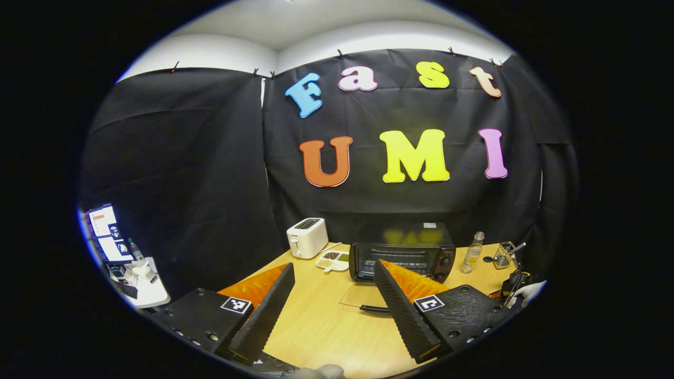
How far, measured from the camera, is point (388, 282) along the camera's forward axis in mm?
103

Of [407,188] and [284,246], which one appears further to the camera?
[284,246]

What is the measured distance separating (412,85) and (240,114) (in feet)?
3.241

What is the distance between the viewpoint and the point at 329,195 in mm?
893

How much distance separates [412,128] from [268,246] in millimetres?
1109

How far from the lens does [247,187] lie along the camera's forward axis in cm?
85.2

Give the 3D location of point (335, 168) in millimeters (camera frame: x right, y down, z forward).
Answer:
(3, -146, 869)

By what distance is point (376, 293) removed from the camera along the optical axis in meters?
0.435

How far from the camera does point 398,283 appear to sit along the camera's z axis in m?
0.096

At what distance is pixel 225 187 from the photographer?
753 millimetres

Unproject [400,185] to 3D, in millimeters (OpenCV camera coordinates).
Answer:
(314, -42, 758)

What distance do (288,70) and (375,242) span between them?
1264 millimetres

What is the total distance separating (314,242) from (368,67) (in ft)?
3.605

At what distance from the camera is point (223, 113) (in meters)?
0.701

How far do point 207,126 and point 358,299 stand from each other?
3.647 feet

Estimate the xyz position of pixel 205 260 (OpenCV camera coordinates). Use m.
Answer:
(-0.695, 0.416, 0.631)

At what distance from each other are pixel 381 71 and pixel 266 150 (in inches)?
34.07

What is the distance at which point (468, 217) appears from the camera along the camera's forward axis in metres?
0.629

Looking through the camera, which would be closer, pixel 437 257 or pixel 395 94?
pixel 437 257

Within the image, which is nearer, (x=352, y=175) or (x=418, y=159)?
(x=418, y=159)

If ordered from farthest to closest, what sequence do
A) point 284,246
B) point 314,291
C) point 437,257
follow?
1. point 284,246
2. point 314,291
3. point 437,257

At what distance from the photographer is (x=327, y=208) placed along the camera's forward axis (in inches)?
35.56

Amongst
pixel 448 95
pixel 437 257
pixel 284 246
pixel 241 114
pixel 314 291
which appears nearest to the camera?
pixel 437 257
